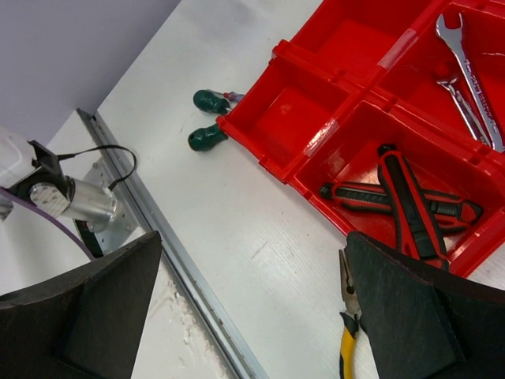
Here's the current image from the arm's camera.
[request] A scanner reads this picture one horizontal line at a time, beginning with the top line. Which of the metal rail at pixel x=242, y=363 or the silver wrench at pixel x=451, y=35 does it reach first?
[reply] The silver wrench.
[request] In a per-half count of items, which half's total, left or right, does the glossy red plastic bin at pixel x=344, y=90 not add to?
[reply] Left.
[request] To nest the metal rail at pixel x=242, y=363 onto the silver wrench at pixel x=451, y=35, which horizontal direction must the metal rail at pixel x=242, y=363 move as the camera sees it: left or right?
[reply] Right.
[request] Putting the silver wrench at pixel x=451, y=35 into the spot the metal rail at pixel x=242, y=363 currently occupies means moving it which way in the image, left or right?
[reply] Left.
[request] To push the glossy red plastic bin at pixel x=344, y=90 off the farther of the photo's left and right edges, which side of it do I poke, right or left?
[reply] Right.
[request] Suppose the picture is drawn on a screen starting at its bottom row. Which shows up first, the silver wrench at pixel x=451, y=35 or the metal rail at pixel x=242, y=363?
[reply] The metal rail.
